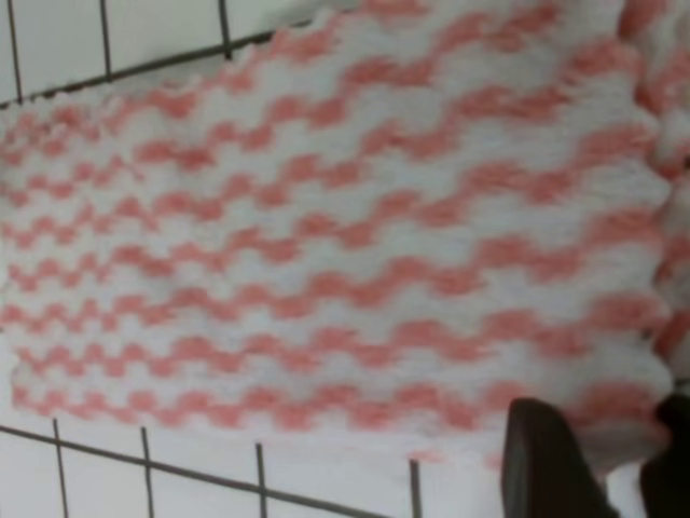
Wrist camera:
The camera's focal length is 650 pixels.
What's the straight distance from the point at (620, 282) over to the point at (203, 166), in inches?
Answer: around 4.2 in
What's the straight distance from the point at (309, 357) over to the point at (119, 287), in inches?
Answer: around 2.8 in
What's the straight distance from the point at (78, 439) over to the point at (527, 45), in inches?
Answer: around 7.4 in
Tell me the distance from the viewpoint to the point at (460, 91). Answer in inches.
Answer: around 5.2 in
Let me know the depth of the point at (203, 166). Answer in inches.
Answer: around 6.8 in
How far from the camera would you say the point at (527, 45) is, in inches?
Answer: around 4.9 in
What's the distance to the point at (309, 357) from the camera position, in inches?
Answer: around 6.4 in
